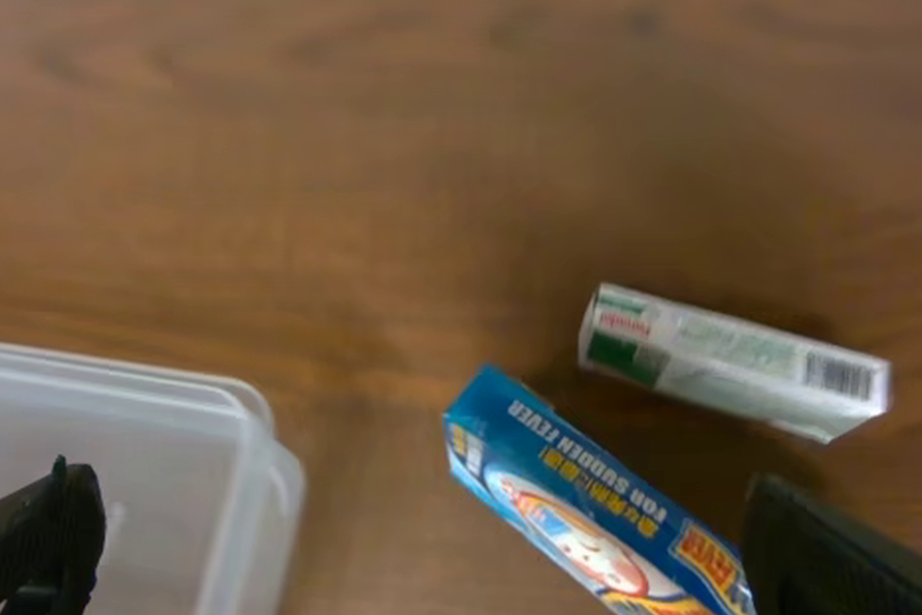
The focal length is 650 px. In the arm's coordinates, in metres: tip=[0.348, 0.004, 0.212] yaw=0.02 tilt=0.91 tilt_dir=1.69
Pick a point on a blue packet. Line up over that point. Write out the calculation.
Blue packet: at (649, 558)
Going straight down, the gripper lands at: (484, 586)
Gap right in the picture ~ 0.055 m
Gap up in the picture ~ 0.003 m
Picture right, in the arm's axes = (cos(yaw), sin(yaw)) = (cos(0.02), sin(0.02)) = (1.000, 0.020)
Picture up, in the arm's axes = (-sin(yaw), cos(yaw)) = (-0.020, 1.000)
Move = gap right * picture right + gap up * picture up = 0.055 * (1.000, 0.020) + 0.003 * (-0.020, 1.000) = (0.055, 0.004) m
Goal = tip + move = (0.348, 0.004) + (0.055, 0.004) = (0.403, 0.008) m
Length of the move = sqrt(0.055**2 + 0.004**2) = 0.055 m
Lined up before the move (within 0.02 m)? 0.055 >= 0.02, so no
